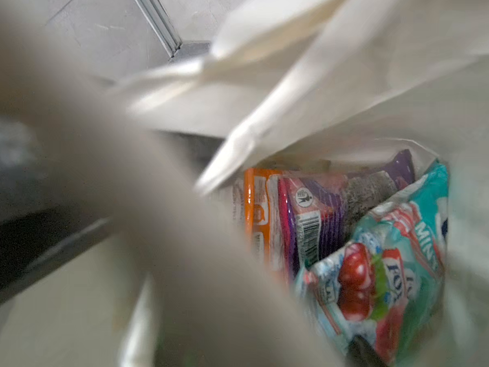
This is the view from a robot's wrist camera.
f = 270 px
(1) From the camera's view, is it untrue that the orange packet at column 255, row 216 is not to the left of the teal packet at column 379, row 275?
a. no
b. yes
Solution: b
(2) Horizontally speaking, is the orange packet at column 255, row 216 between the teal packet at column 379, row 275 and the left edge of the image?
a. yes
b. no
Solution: a
